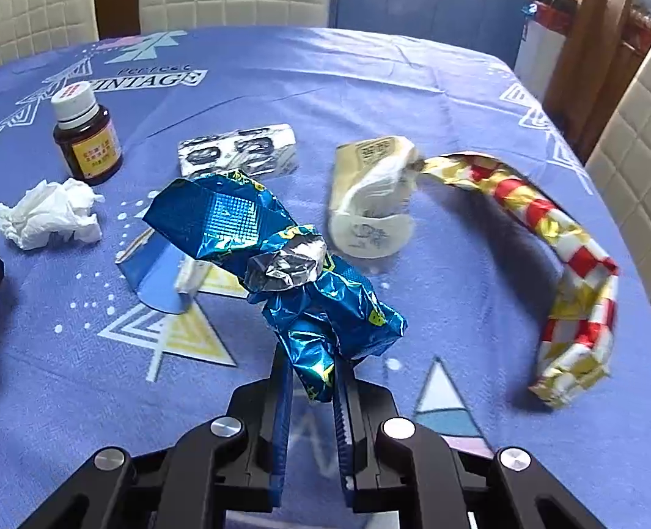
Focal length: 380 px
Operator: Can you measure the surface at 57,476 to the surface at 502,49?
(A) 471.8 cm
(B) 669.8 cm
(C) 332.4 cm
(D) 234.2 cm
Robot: C
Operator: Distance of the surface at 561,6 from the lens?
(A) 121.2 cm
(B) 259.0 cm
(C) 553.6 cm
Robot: A
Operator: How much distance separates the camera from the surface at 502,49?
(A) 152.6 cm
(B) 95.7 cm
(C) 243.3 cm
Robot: C
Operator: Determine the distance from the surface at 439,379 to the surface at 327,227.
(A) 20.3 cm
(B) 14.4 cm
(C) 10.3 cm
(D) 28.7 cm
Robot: C
